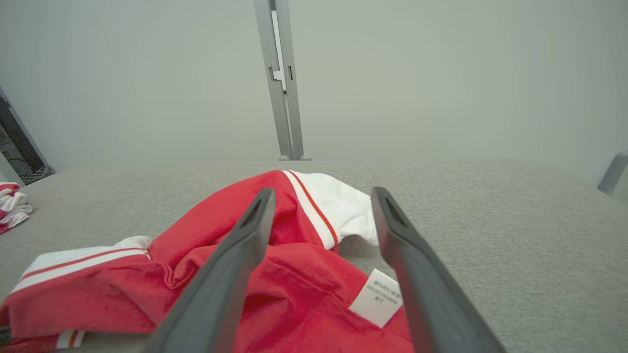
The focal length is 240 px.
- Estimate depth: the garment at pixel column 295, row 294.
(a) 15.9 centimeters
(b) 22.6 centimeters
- (a) 15.9 centimeters
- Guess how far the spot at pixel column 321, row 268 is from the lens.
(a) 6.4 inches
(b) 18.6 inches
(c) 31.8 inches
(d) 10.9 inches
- (a) 6.4 inches
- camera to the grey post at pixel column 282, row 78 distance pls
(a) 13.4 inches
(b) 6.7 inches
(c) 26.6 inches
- (c) 26.6 inches
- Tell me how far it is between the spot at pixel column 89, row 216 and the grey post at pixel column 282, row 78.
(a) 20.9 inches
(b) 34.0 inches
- (a) 20.9 inches
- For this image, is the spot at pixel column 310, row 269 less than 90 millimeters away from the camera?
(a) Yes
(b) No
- (b) No
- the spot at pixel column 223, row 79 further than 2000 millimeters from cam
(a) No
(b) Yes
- (a) No
